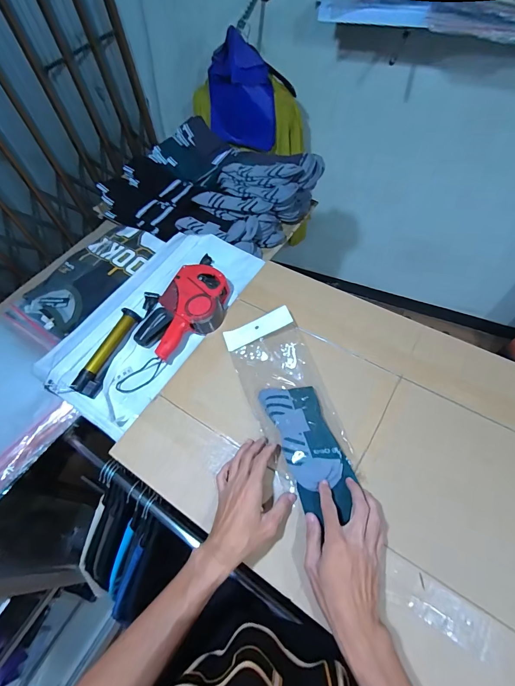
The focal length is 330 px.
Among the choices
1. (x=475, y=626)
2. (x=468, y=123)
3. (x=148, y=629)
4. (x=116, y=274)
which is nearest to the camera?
(x=148, y=629)

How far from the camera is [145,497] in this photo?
664 millimetres

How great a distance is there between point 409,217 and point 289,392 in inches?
54.96

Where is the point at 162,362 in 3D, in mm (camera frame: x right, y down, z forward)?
(-184, 38, 651)

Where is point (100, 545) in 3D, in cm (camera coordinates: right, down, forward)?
(-35.2, 45.3, 74.7)

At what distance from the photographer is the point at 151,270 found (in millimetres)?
780

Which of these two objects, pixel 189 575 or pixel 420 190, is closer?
pixel 189 575

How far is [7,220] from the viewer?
4.934 feet

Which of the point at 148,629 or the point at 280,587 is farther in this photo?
the point at 280,587

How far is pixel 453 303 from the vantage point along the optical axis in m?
1.683

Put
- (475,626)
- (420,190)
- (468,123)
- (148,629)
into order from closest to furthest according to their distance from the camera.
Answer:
1. (148,629)
2. (475,626)
3. (468,123)
4. (420,190)

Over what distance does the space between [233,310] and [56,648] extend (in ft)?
3.552

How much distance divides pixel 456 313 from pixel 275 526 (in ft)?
5.428

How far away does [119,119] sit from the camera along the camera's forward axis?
1.730 metres

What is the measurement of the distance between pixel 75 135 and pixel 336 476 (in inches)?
74.44

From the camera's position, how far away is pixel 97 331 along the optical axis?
70.1cm

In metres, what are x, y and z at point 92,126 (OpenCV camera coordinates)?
(-0.809, -1.064, 1.640)

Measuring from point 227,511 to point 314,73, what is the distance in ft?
5.168

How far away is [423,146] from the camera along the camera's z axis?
4.533 ft

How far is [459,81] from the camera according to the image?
117.2cm

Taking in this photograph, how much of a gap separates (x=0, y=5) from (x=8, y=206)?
2.289 feet

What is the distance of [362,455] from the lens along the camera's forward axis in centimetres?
53.3

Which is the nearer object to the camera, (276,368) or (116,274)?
(276,368)
